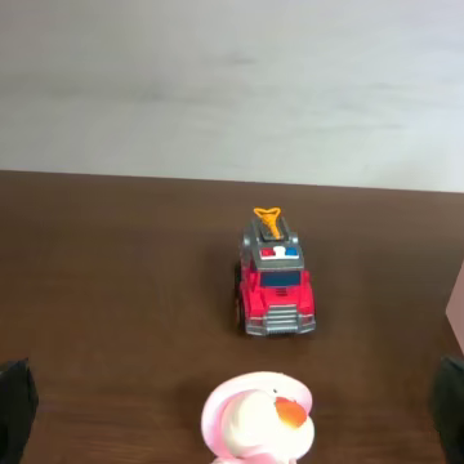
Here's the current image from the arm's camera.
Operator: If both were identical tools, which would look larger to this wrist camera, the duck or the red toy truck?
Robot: The duck.
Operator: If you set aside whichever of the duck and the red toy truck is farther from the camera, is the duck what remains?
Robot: Yes.
